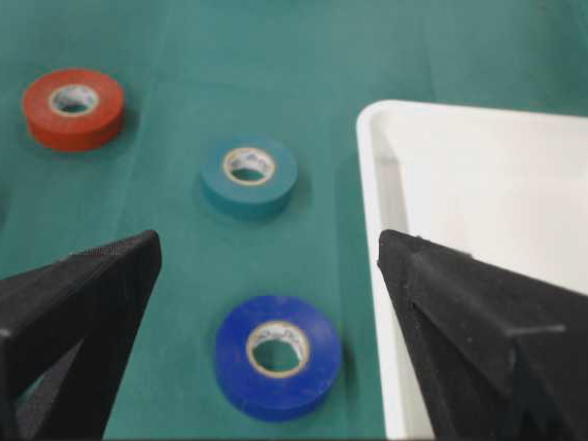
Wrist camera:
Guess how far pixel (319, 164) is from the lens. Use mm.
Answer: 505 mm
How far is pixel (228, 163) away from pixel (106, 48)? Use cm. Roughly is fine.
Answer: 17 cm
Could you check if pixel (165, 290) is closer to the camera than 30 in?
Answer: yes
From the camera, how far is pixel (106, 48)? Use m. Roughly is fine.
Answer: 0.56 m
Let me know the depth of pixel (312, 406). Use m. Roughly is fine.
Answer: 0.37 m
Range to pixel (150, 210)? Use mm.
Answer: 455 mm
